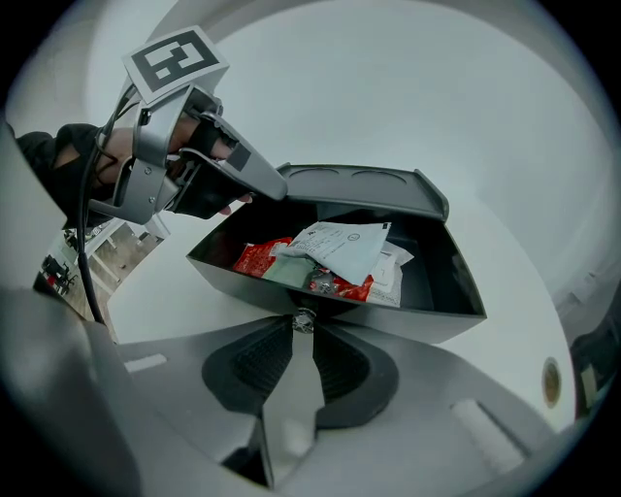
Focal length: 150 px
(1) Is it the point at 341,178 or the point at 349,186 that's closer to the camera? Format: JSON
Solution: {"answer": "point at 349,186"}
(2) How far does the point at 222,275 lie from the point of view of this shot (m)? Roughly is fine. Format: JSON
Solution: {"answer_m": 0.12}
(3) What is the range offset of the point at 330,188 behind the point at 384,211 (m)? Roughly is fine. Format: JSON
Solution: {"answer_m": 0.04}
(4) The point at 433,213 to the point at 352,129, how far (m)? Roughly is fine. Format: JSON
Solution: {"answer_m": 0.37}
